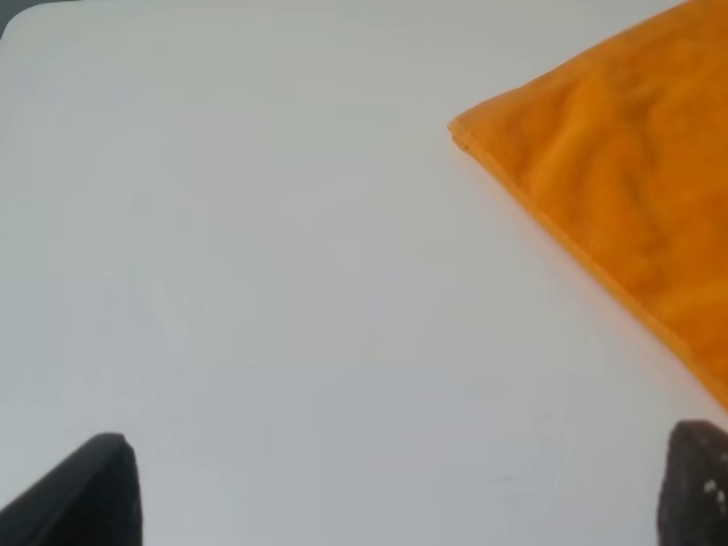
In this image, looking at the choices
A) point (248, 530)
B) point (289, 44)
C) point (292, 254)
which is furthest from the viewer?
point (289, 44)

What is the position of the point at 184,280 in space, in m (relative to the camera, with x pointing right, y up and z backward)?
(-0.108, -0.004, -0.487)

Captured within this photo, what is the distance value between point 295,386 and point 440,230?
0.445 ft

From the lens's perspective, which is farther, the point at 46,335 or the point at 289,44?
the point at 289,44

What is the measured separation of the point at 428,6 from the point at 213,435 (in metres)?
0.383

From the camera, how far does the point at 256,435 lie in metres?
0.425

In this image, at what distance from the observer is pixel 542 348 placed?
0.447 meters

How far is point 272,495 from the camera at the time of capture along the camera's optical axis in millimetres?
406

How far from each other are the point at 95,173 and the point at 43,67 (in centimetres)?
12.7

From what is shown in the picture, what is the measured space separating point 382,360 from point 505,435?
7.7cm

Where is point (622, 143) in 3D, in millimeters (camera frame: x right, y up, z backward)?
(164, 82, -516)

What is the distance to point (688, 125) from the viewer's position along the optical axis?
52.5cm

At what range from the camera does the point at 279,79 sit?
0.592m

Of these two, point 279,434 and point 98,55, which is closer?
point 279,434

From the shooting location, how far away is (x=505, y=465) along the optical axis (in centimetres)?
40.9

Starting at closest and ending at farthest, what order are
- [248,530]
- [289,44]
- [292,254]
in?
[248,530], [292,254], [289,44]

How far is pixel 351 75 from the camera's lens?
590 mm

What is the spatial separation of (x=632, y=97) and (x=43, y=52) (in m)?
0.433

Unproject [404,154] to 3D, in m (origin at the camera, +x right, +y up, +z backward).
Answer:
(0.027, 0.079, -0.541)

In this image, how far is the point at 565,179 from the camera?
0.506 meters

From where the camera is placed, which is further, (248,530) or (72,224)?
(72,224)

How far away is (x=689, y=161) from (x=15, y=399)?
0.419 meters

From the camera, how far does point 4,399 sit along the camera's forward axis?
0.445 metres
